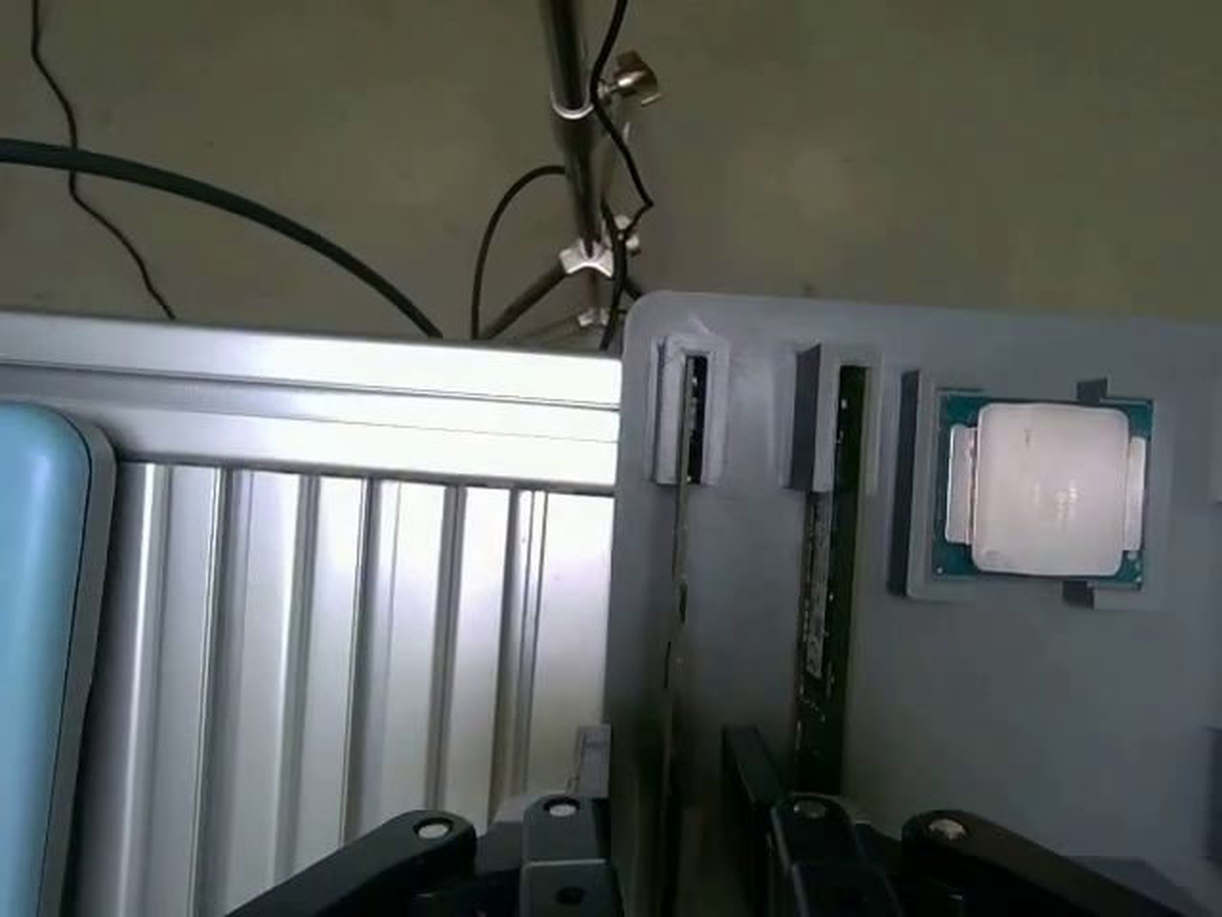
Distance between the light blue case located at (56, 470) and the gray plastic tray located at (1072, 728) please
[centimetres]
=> As the crow flies, the light blue case located at (56, 470) to the gray plastic tray located at (1072, 728) is 26.1 centimeters.
